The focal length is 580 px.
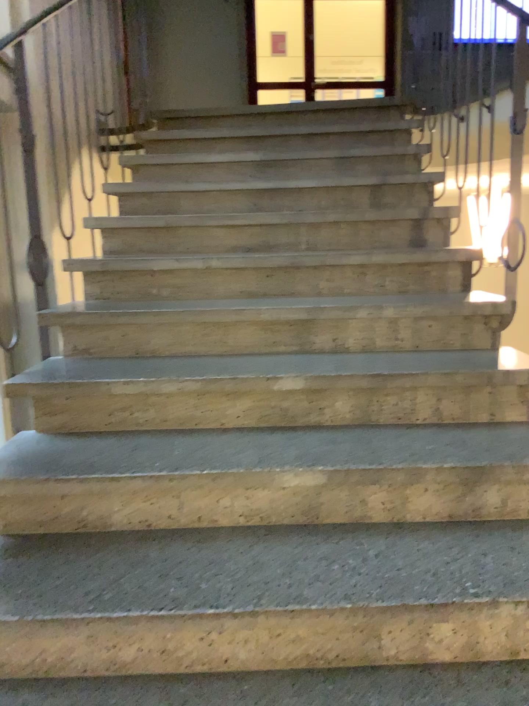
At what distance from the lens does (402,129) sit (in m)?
3.28

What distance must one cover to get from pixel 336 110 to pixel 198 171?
1120 mm

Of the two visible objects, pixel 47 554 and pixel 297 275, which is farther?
pixel 297 275

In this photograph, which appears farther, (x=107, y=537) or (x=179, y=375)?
(x=179, y=375)

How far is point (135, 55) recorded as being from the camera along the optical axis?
12.4 ft

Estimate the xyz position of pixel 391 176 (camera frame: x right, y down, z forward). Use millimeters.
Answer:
(618, -814, 2816)

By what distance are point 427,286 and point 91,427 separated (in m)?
1.34

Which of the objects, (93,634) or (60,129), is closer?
(93,634)

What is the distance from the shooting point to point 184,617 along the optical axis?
3.88 feet

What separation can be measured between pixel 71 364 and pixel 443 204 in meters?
1.74

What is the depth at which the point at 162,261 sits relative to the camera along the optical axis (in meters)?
2.39

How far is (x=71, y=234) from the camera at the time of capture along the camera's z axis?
9.91 feet

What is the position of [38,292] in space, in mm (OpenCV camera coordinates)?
(-1083, -255, 2807)

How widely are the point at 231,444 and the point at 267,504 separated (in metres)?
0.20

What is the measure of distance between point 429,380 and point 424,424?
13 cm

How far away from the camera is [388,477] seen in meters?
1.46

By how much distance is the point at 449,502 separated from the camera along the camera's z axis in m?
1.48

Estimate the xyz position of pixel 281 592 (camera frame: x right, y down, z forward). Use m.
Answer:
(0.04, 0.52, 1.21)

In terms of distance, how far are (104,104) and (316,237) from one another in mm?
1258

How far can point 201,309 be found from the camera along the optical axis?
6.72ft

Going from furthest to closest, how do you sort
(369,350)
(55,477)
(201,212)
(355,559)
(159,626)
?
(201,212) → (369,350) → (55,477) → (355,559) → (159,626)

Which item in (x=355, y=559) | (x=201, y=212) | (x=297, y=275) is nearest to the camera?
(x=355, y=559)

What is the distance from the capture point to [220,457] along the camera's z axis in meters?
1.51
